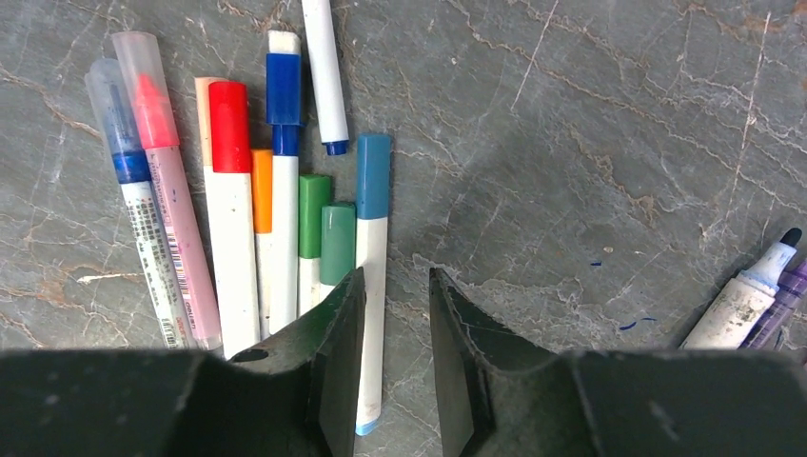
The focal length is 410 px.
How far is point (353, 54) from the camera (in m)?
0.147
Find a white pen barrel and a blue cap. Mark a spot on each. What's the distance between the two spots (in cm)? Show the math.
White pen barrel: at (227, 197), depth ≈ 14.4 cm
Blue cap: at (374, 142), depth ≈ 14.7 cm
Offset in the image plane ≈ 5.5 cm
Depth offset = 14.7 - 14.4 = 0.3 cm
Total distance = √(offset in the image plane² + depth offset²) = √(5.5² + 0.3²) = 5.5 cm
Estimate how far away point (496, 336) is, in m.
0.085
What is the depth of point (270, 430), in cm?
5.3
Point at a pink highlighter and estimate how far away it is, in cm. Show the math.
Pixel: (135, 43)
Opposite edges: (132, 32), (218, 347)
Size in the image = √((218 - 132)² + (347 - 32)²) = 327 px
True size ≈ 11.9 cm
Distance = focal length · true size / size in the image = 410 · 11.9 / 327 = 14.9 cm
